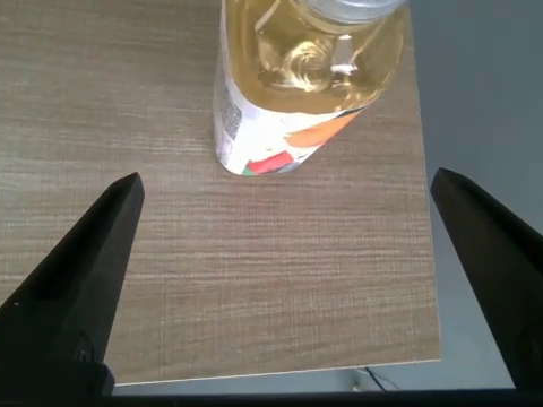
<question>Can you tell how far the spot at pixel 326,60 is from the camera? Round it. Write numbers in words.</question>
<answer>twelve centimetres</answer>
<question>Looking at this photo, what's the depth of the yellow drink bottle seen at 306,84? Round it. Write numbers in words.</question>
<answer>thirteen centimetres</answer>
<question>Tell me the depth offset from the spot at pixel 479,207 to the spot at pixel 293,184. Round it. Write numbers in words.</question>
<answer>sixteen centimetres</answer>
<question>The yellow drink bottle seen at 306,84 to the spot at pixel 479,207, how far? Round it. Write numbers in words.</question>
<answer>seven centimetres</answer>
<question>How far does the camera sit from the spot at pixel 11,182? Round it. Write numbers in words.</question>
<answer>twenty-two centimetres</answer>
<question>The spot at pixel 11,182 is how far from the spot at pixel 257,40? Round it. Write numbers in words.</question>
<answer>nineteen centimetres</answer>
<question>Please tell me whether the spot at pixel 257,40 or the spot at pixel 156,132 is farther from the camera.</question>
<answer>the spot at pixel 156,132</answer>
